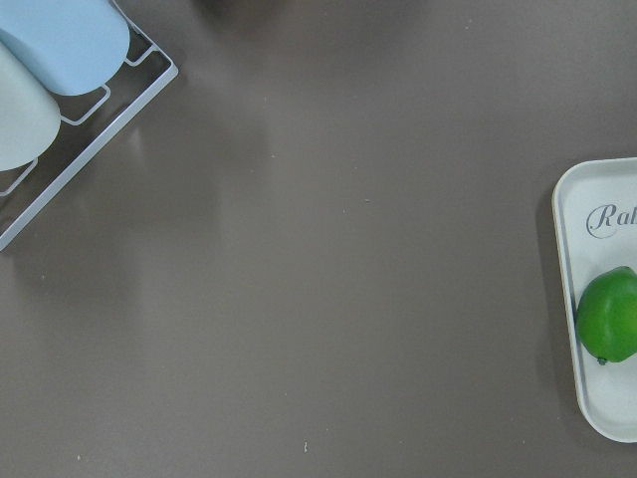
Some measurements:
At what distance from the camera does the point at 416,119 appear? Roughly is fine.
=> 40 cm or so.
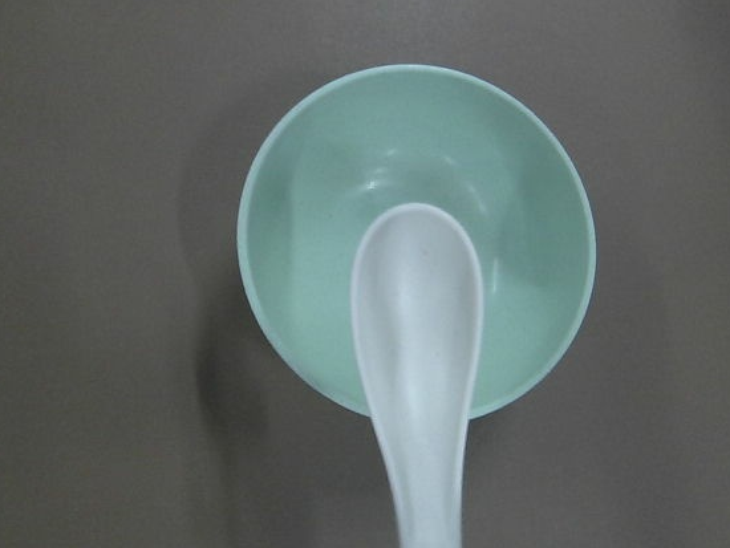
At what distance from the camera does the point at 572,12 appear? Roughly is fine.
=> 31 cm or so.
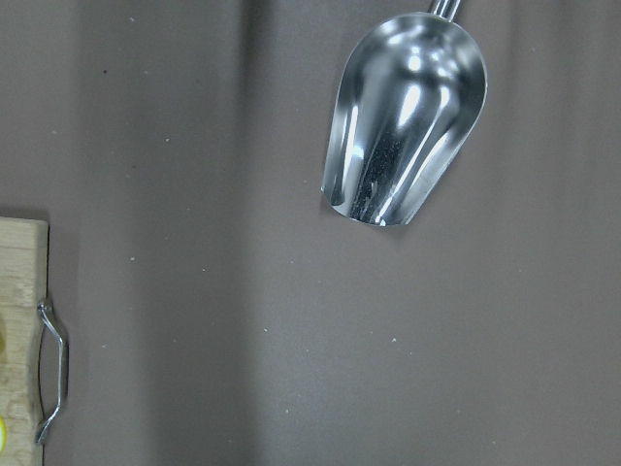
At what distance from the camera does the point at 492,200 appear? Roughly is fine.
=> 35 cm or so.
